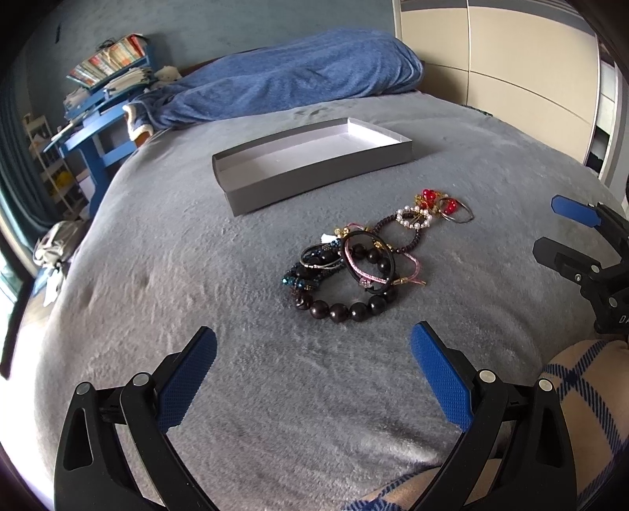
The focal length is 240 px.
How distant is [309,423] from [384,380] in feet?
0.180

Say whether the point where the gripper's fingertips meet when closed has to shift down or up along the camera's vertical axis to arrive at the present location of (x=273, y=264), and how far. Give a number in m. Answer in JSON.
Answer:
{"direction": "up", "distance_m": 0.031}

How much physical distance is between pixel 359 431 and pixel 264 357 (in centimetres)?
8.3

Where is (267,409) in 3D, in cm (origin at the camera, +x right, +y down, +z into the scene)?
(-3.1, 9.6, 13.3)

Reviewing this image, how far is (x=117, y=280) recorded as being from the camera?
0.233 metres

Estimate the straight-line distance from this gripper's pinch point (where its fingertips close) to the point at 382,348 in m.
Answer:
0.058

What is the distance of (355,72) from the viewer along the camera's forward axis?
82.1 centimetres

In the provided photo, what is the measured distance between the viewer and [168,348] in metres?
0.169

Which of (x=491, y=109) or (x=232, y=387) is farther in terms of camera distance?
(x=491, y=109)

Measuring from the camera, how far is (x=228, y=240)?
0.262m

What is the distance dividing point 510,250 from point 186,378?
0.293 meters

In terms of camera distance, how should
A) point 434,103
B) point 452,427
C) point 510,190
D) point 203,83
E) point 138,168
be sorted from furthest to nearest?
point 203,83 > point 434,103 > point 138,168 > point 510,190 > point 452,427

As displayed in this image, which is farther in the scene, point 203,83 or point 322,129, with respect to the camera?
point 203,83

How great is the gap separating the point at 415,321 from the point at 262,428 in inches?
5.16

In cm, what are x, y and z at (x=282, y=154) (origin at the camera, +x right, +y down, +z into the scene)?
(-6.1, -19.7, 41.9)

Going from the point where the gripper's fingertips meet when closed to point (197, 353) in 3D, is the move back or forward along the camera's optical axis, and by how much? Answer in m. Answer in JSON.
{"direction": "back", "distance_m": 0.043}

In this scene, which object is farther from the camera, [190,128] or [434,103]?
[190,128]

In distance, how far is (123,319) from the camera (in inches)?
7.54

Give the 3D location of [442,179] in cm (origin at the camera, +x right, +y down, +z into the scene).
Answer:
(18.9, -12.0, 31.0)

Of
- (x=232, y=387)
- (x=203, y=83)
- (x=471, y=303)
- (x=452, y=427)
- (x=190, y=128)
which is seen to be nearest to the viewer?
(x=452, y=427)

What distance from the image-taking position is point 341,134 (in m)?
0.441

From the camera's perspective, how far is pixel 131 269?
24.7 centimetres

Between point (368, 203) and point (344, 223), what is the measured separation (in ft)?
0.158

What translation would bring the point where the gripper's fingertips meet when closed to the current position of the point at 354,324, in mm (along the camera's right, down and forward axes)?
(29, 13, 44)

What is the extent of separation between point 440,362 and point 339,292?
0.123 m

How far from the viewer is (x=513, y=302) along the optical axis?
0.157 meters

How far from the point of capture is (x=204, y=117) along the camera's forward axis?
0.822m
